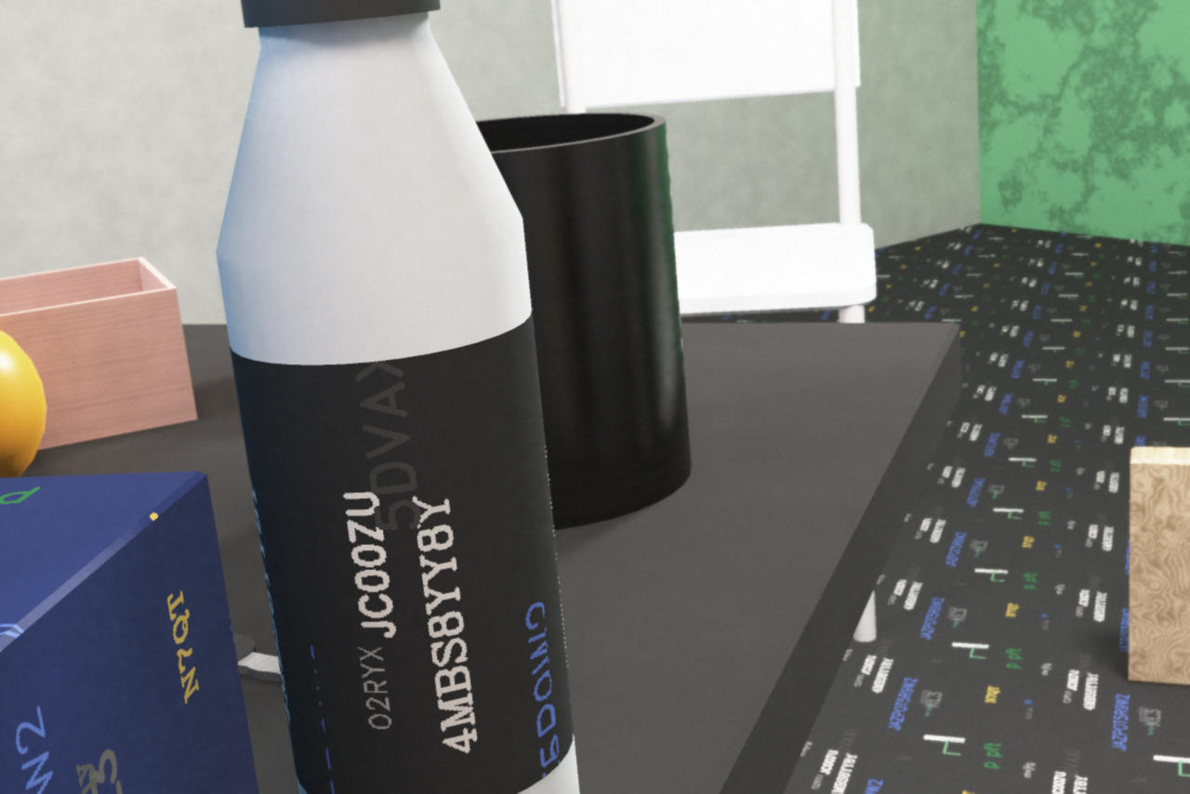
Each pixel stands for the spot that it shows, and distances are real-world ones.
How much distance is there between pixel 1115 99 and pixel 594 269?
4.043 meters

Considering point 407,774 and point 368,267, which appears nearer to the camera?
point 368,267

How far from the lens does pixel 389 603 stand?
239mm

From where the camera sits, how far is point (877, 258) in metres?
4.235

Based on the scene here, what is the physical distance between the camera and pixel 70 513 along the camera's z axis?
0.640ft

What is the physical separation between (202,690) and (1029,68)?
4.412m

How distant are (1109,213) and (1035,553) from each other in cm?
230.1

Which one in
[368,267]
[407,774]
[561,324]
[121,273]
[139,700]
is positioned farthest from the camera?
[121,273]

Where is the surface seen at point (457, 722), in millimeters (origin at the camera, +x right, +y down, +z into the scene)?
(-22, 52, 246)

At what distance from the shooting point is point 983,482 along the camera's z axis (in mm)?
2473

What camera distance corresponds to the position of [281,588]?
24.8 cm

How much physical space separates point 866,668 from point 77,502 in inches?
69.15

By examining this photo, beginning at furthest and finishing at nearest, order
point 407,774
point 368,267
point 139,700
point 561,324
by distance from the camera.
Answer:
point 561,324 → point 407,774 → point 368,267 → point 139,700

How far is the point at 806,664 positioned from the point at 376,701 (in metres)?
0.133

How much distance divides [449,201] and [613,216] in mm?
172

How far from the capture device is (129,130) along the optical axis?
3.076 meters

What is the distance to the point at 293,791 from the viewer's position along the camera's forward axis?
11.46 inches

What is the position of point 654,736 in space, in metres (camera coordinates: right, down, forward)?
(0.011, 0.065, 0.299)

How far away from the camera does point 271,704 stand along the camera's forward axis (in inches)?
12.88

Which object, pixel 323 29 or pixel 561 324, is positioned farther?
pixel 561 324

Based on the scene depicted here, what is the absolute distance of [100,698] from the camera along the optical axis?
17.7 centimetres

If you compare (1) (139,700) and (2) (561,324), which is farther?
(2) (561,324)

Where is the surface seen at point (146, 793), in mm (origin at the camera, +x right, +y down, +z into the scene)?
(-54, 48, 187)
